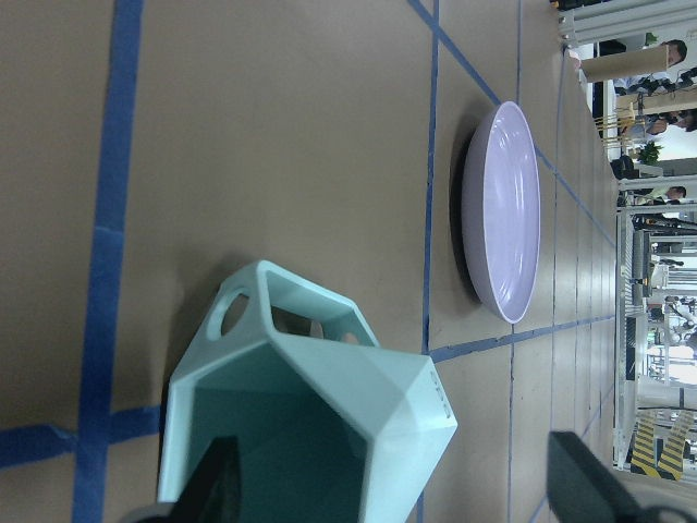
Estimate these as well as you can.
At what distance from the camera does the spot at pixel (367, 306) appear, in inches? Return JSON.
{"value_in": 11.2}
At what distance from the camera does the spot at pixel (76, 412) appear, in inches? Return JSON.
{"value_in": 5.6}
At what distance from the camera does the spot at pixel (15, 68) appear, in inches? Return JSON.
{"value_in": 5.1}
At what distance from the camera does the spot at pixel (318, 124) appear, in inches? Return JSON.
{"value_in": 9.6}
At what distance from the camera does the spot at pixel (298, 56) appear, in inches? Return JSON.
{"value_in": 9.1}
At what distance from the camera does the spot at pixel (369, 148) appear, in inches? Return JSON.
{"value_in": 11.3}
